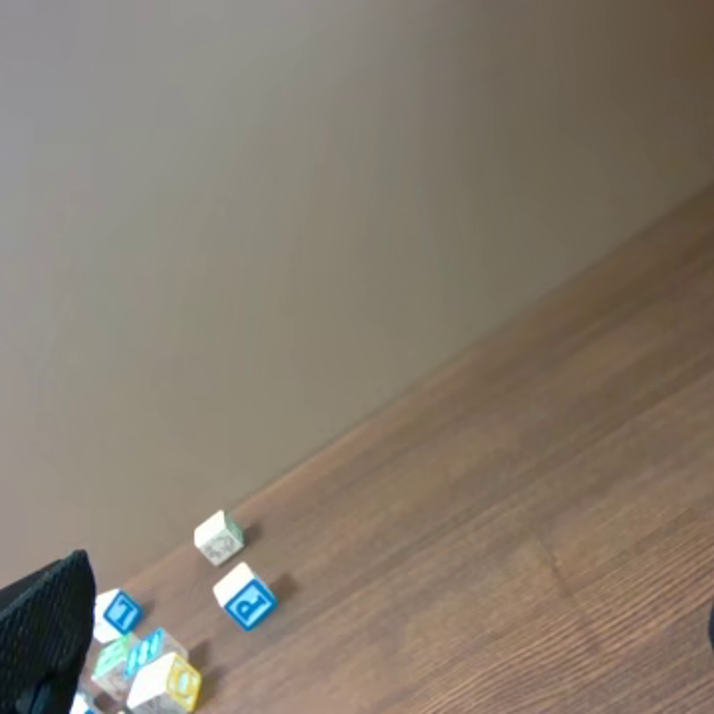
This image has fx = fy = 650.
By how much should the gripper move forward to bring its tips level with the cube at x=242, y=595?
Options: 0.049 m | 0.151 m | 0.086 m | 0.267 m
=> 0.267 m
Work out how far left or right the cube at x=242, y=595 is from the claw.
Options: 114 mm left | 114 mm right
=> 114 mm left
